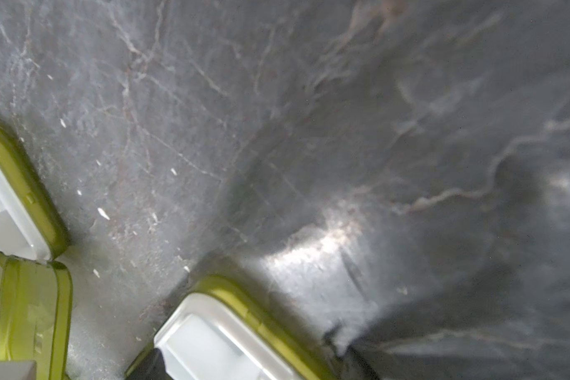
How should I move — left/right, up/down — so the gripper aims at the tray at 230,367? 0.011 metres left and 0.016 metres down
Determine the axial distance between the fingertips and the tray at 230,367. approx. 0.009 metres
